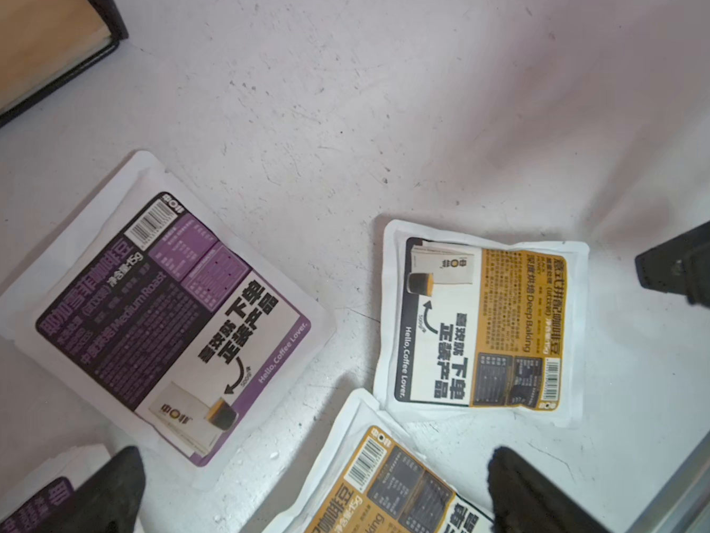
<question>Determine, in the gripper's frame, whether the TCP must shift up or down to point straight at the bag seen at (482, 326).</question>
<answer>You'd move down.</answer>
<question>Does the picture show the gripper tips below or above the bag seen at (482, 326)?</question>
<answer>The gripper tips appear below the bag seen at (482, 326) in the picture.</answer>
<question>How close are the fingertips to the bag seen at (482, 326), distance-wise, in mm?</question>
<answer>129mm, roughly.</answer>
